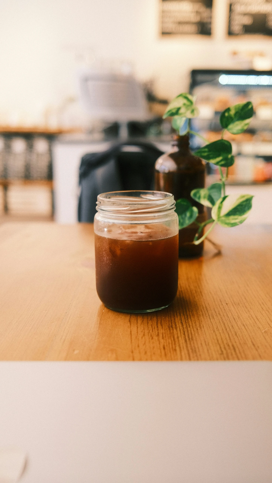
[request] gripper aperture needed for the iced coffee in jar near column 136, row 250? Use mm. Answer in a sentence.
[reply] I'd say 85 mm.
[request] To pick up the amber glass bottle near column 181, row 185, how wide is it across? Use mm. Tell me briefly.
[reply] 63 mm or so.
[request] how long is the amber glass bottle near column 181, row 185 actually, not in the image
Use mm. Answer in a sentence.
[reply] I make the amber glass bottle near column 181, row 185 about 160 mm.
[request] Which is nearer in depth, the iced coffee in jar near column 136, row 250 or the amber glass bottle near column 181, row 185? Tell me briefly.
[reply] Closer: the iced coffee in jar
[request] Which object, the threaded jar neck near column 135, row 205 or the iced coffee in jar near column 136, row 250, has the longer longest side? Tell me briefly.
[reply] Probably the iced coffee in jar.
